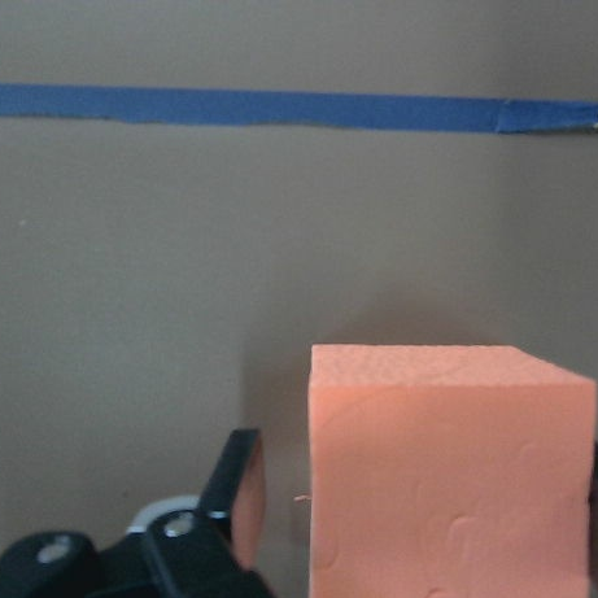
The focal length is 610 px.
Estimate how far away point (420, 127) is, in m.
0.175
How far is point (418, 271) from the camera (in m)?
0.179
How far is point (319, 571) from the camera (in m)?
0.121
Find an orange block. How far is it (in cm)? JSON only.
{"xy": [453, 450], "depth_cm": 12.0}
